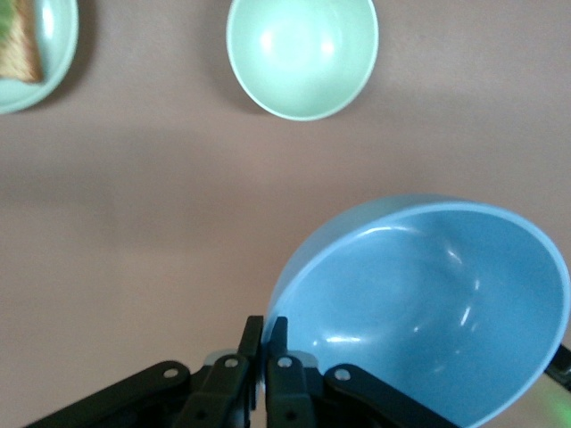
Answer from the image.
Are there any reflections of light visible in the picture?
Yes, bright highlights show on the shiny dishes.
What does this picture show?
It shows a robot gripper by a blue bowl on a plain surface, with a pale green bowl and part of a plate holding bread at the top.
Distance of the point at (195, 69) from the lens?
It's about 13.9 inches away.
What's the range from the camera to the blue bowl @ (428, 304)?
I'd estimate 7.4 inches.
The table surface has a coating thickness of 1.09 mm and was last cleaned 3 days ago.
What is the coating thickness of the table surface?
1.09 mm
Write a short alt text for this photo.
A black gripper at the rim of a tilted blue bowl, with a mint-green bowl and a plate of bread nearby.
